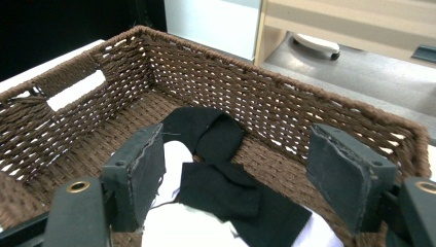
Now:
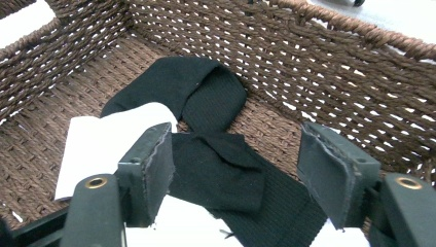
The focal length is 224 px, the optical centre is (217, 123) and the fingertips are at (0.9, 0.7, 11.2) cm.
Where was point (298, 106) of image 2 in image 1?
[282, 142]
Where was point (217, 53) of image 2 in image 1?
[220, 104]
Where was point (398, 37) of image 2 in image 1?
[335, 96]
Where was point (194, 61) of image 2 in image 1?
[204, 110]
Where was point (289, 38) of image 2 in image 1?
[271, 95]
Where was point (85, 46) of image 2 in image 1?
[120, 100]
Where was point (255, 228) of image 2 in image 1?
[254, 230]
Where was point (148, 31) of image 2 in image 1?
[166, 87]
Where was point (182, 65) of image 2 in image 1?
[195, 113]
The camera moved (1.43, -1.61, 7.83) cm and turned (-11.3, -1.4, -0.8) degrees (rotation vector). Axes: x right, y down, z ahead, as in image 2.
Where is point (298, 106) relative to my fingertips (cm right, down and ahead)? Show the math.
Same point in image 1: (282, 142)
Lens distortion: small
With the camera's turn undone = (282, 142) rotated by (11.3, 1.4, 0.8) degrees = (288, 99)
Shift in x = 288 - 298 = -10 px
Pixels from centre = 288 - 217 = 71 px
Depth = (focal length * move right - pixels from centre * move ahead) / shift = (224 * 1.43 - 71 * 7.83) / (-10) = (320.32 - 555.93) / (-10) = -235.61 / (-10) = 23.6 cm
Right of the camera = (x - centre x) * depth / focal length = (298 - 217) * 23.6 / 224 = 8.5 cm
Down from the camera = (y - centre y) * depth / focal length = (106 - 123) * 23.6 / 224 = -1.8 cm
From the fingertips = (right, down, depth) - fingertips = (8.5, -1.8, 23.6) - (0.9, 0.7, 11.2) = (7.6, -2.5, 12.4) cm
Between the fingers? no
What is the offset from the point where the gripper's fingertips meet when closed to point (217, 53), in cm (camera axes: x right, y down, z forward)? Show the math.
Same point in image 1: (220, 104)
Lens distortion: small
With the camera's turn undone = (220, 104) rotated by (11.3, 1.4, 0.8) degrees = (226, 58)
Shift in x = 226 - 217 = 9 px, too small to triangulate
Estimated depth ~ 25.8 cm
Right of the camera = (x - centre x) * depth / focal length = (217 - 217) * 25.8 / 224 = 0.0 cm
Down from the camera = (y - centre y) * depth / focal length = (53 - 123) * 25.8 / 224 = -8.1 cm
From the fingertips = (right, down, depth) - fingertips = (0.0, -8.1, 25.8) - (0.9, 0.7, 11.2) = (-0.9, -8.8, 14.6) cm
Between the fingers? no
